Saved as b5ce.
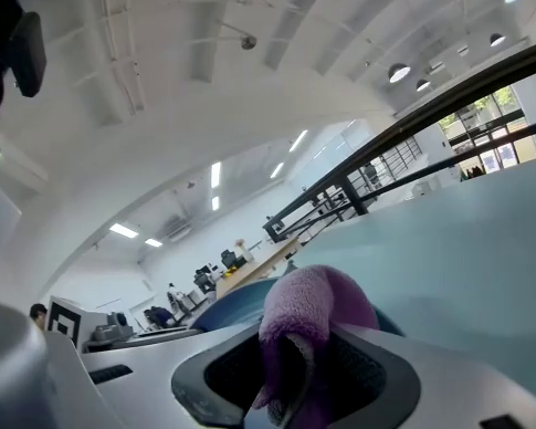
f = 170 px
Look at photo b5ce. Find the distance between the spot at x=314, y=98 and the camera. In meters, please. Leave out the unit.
3.31
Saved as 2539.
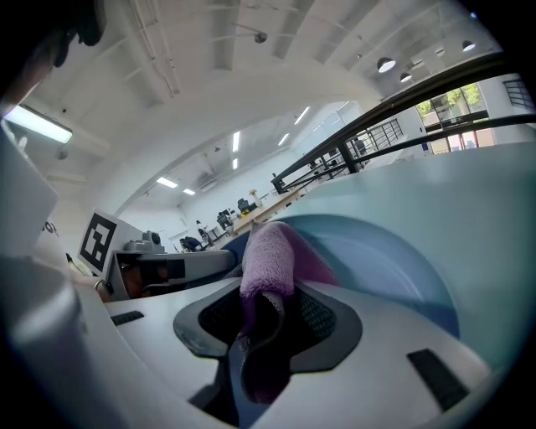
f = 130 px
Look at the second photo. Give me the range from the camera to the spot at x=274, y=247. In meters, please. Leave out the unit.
0.10
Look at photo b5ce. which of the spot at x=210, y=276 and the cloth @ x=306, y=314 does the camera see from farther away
spot at x=210, y=276
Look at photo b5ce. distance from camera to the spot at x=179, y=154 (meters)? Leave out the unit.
2.17
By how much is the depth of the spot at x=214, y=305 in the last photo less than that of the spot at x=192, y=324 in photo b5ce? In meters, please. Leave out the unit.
0.10
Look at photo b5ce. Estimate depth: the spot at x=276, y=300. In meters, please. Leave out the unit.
0.09
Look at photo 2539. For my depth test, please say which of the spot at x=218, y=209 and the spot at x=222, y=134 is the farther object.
spot at x=218, y=209
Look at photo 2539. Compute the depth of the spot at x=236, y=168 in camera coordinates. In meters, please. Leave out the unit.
5.86
